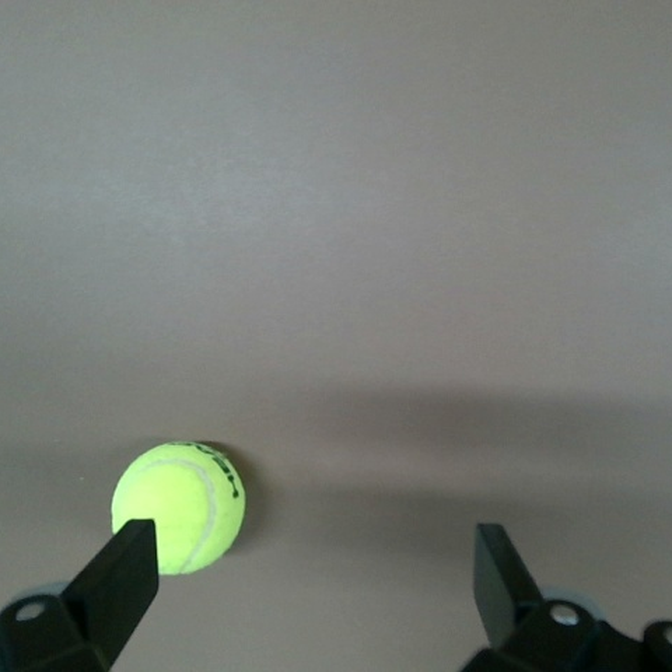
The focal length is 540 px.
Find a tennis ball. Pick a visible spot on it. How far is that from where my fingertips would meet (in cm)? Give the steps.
Where the fingertips would meet: pixel (320, 535), depth ≈ 16.4 cm
Tennis ball: pixel (182, 483), depth ≈ 27.1 cm
Forward = object depth - fingertip depth = 27.1 - 16.4 = 10.7 cm
Right of the fingertips ≈ -7.6 cm
Down from the fingertips ≈ 1.3 cm
Distance = sqrt(forward^2 + right^2 + down^2) = sqrt(10.7^2 + (-7.6)^2 + 1.3^2) = 13.2 cm
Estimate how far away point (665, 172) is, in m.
0.29
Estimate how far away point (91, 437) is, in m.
0.31
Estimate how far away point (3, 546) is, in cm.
31.6
